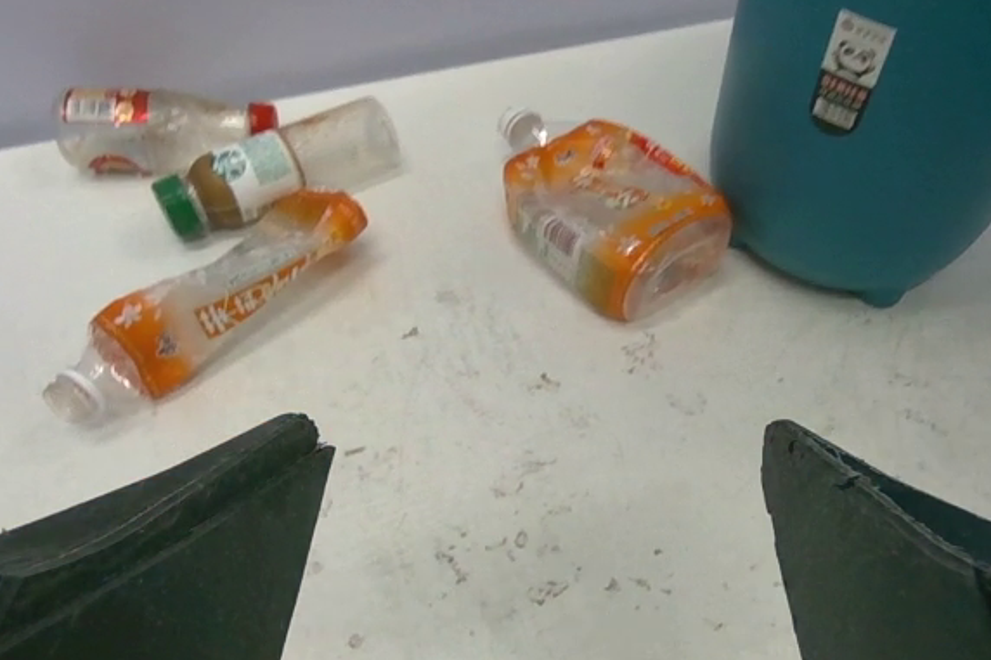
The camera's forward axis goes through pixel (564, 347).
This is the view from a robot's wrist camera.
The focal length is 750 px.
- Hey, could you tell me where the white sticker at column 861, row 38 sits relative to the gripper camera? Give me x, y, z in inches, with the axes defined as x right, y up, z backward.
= [5.9, 6.1, -14.8]
